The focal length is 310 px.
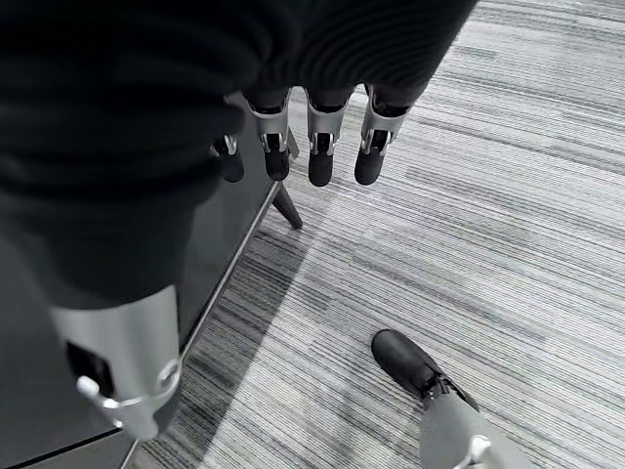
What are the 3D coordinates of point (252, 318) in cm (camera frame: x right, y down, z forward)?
(-9.0, 13.9, 62.3)

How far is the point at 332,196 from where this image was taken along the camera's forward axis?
25.98 inches

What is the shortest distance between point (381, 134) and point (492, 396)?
532mm

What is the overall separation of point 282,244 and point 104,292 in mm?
587

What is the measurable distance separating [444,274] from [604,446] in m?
0.33

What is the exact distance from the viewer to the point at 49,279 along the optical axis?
0.209 ft

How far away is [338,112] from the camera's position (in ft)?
0.46

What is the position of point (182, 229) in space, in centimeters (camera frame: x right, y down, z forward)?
(-2.8, -0.5, 7.5)

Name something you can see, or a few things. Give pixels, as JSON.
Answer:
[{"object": "dark cabinet", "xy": [210, 235]}]

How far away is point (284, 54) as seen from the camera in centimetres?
6.6

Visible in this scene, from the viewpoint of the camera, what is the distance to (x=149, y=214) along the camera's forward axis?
6.4 cm

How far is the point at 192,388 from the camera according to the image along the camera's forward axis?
612 millimetres

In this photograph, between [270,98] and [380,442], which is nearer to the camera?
[270,98]

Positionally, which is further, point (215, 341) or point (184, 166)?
point (215, 341)

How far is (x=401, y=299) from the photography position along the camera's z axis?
0.56 meters

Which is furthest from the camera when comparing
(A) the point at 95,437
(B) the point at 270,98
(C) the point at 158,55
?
(A) the point at 95,437

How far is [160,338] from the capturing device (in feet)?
0.28

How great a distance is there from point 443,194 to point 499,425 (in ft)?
1.32
